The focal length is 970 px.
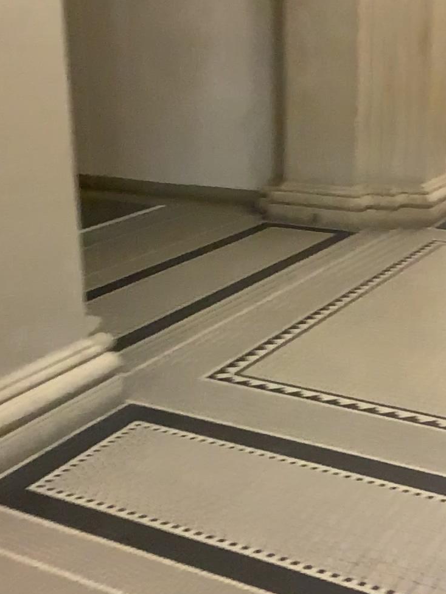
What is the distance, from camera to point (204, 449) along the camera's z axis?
3.38 metres

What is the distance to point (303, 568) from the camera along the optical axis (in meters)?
2.66

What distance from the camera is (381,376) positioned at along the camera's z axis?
3.96 m

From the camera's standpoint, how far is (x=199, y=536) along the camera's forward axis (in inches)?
112

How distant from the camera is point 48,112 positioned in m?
3.30

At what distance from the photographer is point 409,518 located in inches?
114

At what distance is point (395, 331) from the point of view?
175 inches

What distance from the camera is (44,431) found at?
342 cm

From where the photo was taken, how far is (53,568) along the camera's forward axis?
106 inches
